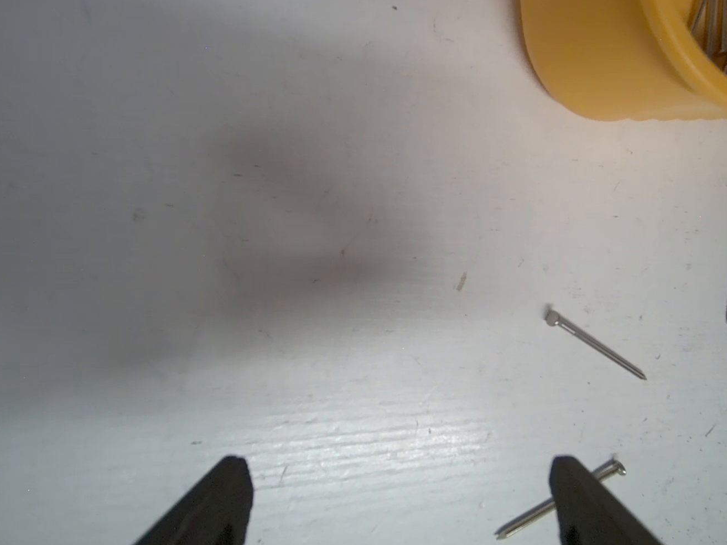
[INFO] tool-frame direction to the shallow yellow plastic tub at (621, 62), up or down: up
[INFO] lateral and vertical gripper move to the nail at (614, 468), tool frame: right by 11.0 centimetres; down by 9.0 centimetres
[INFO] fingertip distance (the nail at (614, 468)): 15.7 centimetres
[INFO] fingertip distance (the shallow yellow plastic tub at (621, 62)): 13.1 centimetres
